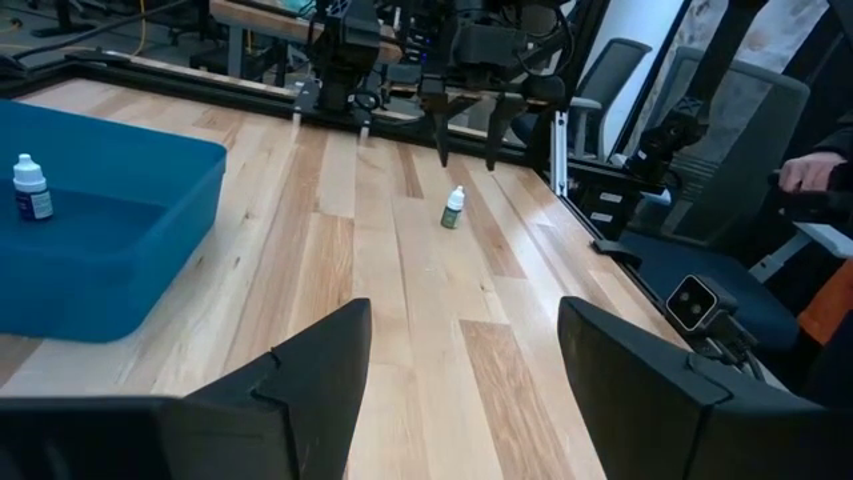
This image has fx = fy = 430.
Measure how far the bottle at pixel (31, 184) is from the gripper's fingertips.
Approx. 0.368 metres
